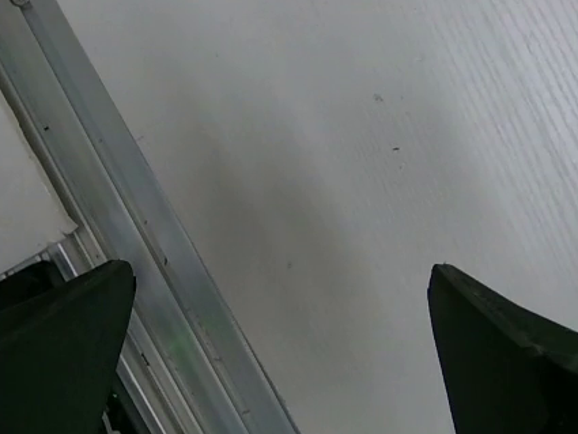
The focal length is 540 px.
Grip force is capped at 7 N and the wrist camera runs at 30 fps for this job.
Which sits further from the lens, the aluminium rail at <131, 223> or the point at <385, 22>?
=> Seen from the camera, of the point at <385, 22> and the aluminium rail at <131, 223> the further one is the aluminium rail at <131, 223>.
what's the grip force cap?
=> 7 N
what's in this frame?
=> A pale flat surface bordered on the left by a ridged silver strip, with a white piece at the left edge and dark gripper fingers at the bottom corners.
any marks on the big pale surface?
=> Yes, it has a few small dark specks scattered on it.
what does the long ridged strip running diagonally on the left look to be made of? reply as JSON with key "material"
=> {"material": "metal"}
which is nearer, the point at <34, 240> or the point at <482, 127>
=> Between the point at <34, 240> and the point at <482, 127>, the lens is nearest to the point at <482, 127>.
How far does the point at <271, 3> lie from the point of view of this shot, in metres? No need to be exact.
=> The camera sees the point at <271, 3> at a depth of 0.28 metres.
